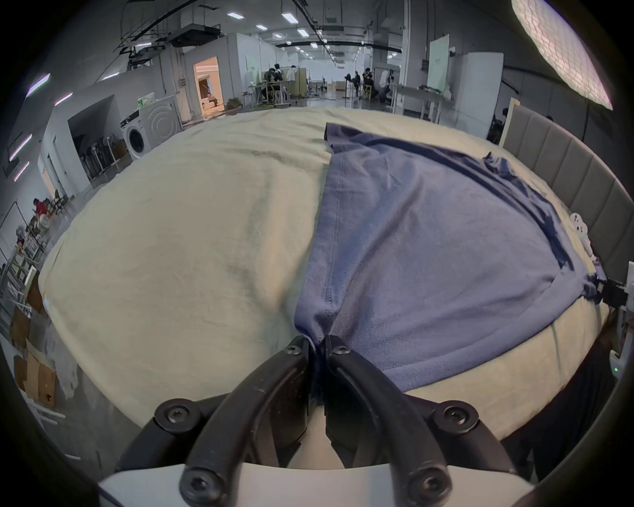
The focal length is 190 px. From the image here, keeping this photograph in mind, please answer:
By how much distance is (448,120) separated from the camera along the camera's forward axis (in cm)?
250.2

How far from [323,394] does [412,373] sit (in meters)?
0.059

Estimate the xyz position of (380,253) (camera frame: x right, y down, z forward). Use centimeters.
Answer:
(5.3, 0.0, 15.3)

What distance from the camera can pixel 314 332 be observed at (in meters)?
0.103

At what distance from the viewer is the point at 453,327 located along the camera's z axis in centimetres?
11.1

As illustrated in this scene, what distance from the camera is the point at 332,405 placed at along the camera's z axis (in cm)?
7.3

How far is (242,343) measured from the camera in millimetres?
115

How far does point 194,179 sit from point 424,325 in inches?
14.33

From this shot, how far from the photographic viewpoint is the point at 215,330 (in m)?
0.119

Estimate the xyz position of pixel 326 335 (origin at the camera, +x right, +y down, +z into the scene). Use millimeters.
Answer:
(6, 46, 100)

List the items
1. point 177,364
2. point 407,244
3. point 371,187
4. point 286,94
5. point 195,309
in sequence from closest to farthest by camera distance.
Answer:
point 177,364, point 195,309, point 407,244, point 371,187, point 286,94

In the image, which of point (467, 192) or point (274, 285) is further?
point (467, 192)

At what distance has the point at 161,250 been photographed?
0.549 ft

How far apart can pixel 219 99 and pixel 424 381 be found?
7805 mm

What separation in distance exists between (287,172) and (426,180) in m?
0.201

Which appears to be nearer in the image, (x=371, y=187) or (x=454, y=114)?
(x=371, y=187)

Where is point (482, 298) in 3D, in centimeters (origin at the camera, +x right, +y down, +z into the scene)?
(14.1, 3.8, 11.9)

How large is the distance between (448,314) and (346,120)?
0.614 m

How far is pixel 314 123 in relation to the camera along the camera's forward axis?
45.3 centimetres

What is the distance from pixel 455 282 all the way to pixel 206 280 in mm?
215

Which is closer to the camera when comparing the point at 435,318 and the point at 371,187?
the point at 435,318

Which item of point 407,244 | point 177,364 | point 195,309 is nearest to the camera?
point 177,364

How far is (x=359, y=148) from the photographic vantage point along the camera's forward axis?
295 millimetres
